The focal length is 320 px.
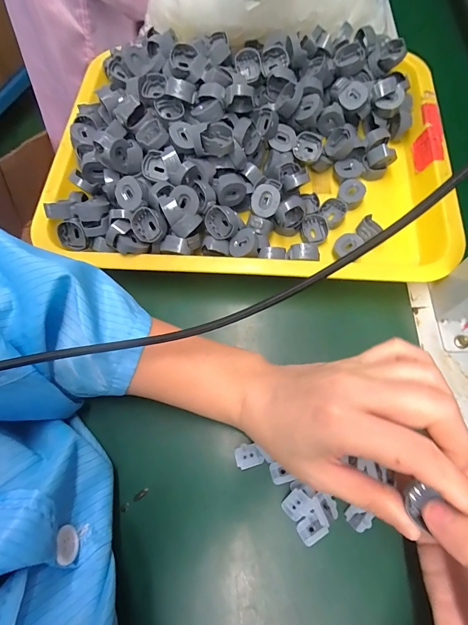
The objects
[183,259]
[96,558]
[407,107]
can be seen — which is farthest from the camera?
[407,107]

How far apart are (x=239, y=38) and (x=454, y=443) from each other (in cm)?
42.6

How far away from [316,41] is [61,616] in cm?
48.9

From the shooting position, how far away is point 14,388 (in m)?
0.198

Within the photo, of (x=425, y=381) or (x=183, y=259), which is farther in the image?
(x=183, y=259)

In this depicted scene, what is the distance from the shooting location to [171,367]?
21.9 cm

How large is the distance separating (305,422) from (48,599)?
17.2cm

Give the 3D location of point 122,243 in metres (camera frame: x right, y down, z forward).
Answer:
(-0.093, -0.057, 0.278)

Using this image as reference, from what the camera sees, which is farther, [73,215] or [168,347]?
[73,215]

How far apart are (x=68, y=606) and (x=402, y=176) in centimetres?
44.2

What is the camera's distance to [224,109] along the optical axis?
30.3 cm

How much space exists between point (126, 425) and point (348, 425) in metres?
0.209

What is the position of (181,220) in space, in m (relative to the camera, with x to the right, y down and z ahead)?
(-0.044, -0.076, 0.276)

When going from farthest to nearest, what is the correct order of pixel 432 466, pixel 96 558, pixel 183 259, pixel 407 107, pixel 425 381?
pixel 407 107 → pixel 183 259 → pixel 96 558 → pixel 425 381 → pixel 432 466

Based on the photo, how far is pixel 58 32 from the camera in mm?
523

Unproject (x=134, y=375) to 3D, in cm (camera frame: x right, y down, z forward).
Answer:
(-6.6, 4.3, 22.0)

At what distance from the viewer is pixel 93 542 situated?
205mm

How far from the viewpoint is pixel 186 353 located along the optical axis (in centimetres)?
22.1

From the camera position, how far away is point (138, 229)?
28.8 centimetres

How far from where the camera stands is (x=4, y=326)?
0.221 m

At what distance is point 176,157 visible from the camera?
282mm

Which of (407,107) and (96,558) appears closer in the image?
(96,558)

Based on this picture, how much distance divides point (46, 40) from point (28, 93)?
1074mm
